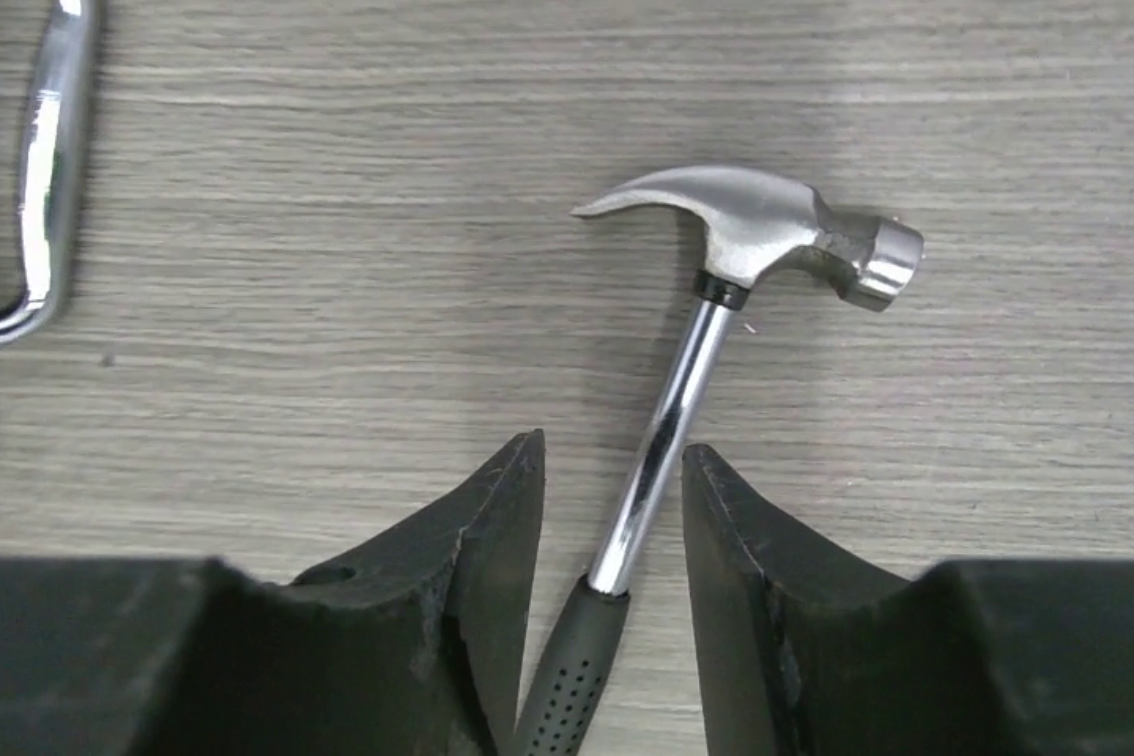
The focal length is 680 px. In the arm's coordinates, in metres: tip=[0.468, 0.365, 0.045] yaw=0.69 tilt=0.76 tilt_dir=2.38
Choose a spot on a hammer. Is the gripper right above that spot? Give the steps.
Hammer: pixel (775, 229)
Spot straight below the gripper: (623, 434)
Error right in the image ≈ 0.035 m
Error up in the image ≈ 0.050 m
Image right, in the arm's axes = (cos(yaw), sin(yaw)) = (cos(0.69), sin(0.69)) = (0.771, 0.637)
Image up, in the arm's axes = (-sin(yaw), cos(yaw)) = (-0.637, 0.771)
Move = error right · image right + error up · image up = 0.035 · (0.771, 0.637) + 0.050 · (-0.637, 0.771) = (-0.005, 0.061) m
Target = tip + move = (0.468, 0.365) + (-0.005, 0.061) = (0.463, 0.426) m
Distance to move = √((-0.005)² + 0.061²) = 0.061 m
Lined up (within 0.02 m)? 0.061 ≥ 0.02, so no
